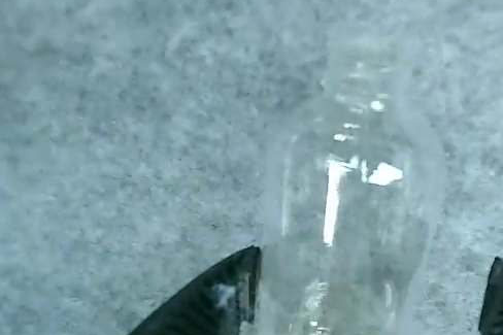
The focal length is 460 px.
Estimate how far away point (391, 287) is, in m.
0.142
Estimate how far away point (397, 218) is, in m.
0.130
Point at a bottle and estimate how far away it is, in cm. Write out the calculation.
Pixel: (355, 170)
Edge pixels: (265, 220), (433, 232)
Span in the image = sqrt((433 - 265)^2 + (232 - 220)^2) = 168 px
Actual span: about 5.0 cm
Distance = focal length * actual span / span in the image = 460 * 5.0 / 168 = 13.7 cm
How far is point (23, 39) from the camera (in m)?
0.121
